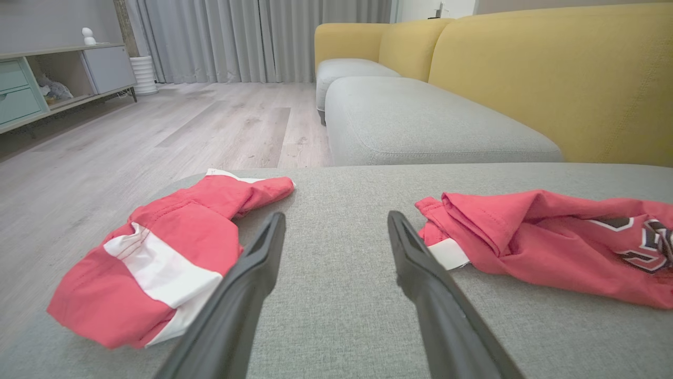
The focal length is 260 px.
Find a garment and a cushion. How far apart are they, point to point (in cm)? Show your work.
Garment: pixel (573, 243), depth ≈ 20.5 cm
Cushion: pixel (400, 122), depth ≈ 69.4 cm
Difference in the image plane ≈ 24.7 cm
Depth difference = 69.4 − 20.5 = 48.9 cm
Distance = √(difference in the image plane² + depth difference²) = √(24.7² + 48.9²) = 54.8 cm
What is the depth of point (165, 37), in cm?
303.3
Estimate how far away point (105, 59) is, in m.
1.977
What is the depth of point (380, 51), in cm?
251.0
